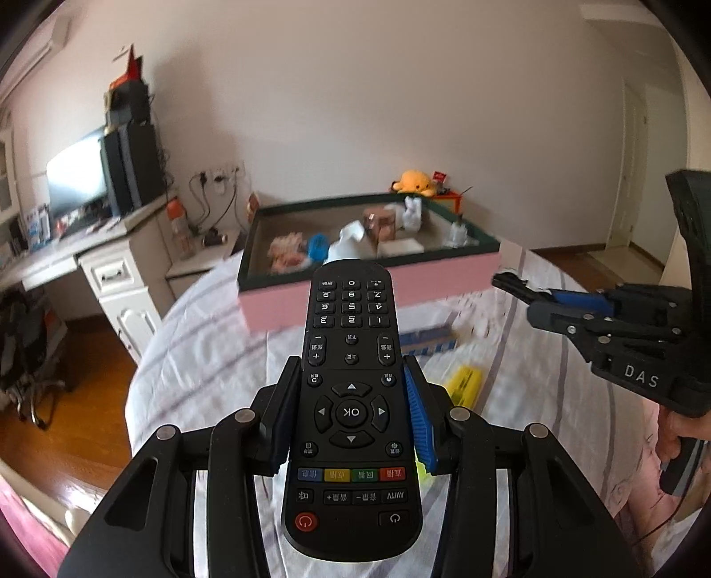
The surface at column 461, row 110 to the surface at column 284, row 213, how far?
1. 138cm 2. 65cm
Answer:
1
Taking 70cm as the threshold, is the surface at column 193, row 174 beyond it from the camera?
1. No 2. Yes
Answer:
2
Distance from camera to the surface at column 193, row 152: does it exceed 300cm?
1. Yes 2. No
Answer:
2
